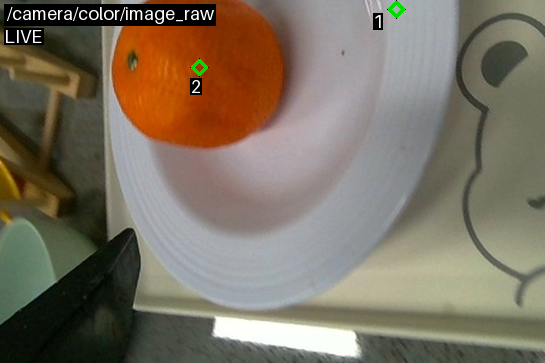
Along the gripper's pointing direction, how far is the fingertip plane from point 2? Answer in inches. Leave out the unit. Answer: 4.0
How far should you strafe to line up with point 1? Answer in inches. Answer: right: 1.1
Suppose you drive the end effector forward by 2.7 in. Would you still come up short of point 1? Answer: yes
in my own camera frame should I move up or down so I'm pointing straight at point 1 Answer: up
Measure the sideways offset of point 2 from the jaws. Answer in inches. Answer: left: 1.8
